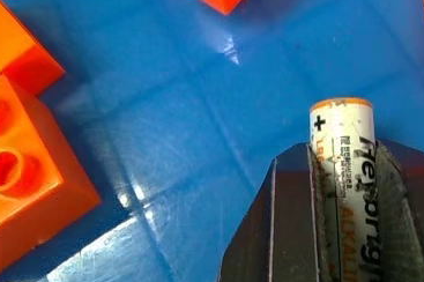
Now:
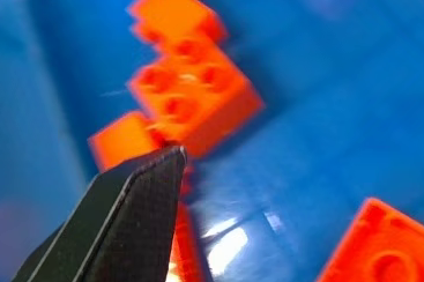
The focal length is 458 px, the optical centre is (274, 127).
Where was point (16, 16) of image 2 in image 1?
out of view
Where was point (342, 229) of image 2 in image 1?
out of view
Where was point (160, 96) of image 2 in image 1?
out of view
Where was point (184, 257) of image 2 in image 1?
out of view
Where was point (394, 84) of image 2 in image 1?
hidden
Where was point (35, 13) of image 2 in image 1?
out of view
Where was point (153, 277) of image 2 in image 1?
on the gripper
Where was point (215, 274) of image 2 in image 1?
out of view
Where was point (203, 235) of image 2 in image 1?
out of view
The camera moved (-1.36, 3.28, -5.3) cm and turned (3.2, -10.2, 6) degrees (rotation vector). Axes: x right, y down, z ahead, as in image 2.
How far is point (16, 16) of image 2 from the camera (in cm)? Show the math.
Match in image 1: out of view, so can't triangulate
Depth by eye ~ 19.5 cm
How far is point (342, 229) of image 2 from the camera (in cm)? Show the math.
Match in image 1: out of view, so can't triangulate
Depth by eye ~ 13.2 cm
